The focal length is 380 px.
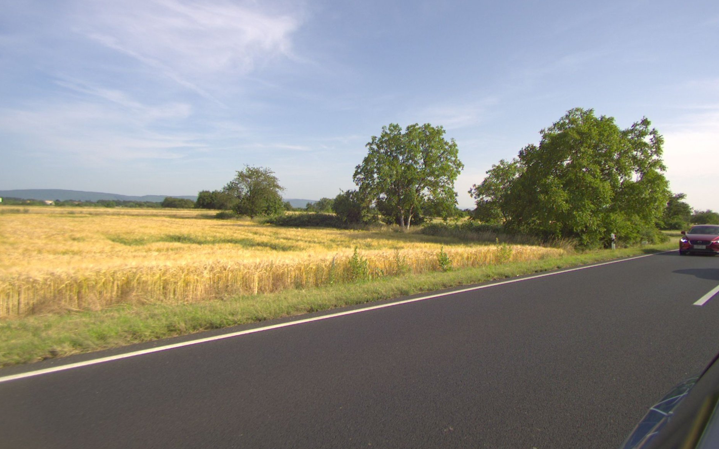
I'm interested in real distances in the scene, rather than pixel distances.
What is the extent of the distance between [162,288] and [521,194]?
25007mm

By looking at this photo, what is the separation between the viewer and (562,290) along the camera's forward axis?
8.44m

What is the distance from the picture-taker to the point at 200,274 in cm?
874

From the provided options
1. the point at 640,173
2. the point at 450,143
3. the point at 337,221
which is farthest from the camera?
the point at 337,221

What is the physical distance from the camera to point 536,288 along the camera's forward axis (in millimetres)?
8611

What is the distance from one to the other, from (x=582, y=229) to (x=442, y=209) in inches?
579

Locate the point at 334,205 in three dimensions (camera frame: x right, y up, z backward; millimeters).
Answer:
(-2995, 2195, -45839)

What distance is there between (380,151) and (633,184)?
22.3 m

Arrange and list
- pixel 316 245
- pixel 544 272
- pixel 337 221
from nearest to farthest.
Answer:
pixel 544 272, pixel 316 245, pixel 337 221

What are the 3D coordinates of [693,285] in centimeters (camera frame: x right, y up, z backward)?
(796, -140, -917)

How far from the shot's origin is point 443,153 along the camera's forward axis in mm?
38456

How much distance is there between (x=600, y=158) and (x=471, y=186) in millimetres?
19025

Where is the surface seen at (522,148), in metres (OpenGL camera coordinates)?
(12.62, 5.65, -29.68)

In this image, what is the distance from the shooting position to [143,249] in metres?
16.5

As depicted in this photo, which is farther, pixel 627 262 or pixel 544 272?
pixel 627 262

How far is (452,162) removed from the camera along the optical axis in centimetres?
4053

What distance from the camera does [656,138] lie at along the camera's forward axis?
85.5 ft

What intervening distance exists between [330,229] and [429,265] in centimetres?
2159

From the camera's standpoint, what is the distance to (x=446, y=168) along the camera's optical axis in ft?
117

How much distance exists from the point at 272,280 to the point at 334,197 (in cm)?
3679

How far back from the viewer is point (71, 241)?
18038 millimetres

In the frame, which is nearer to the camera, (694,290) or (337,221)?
(694,290)

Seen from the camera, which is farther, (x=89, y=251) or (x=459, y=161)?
(x=459, y=161)
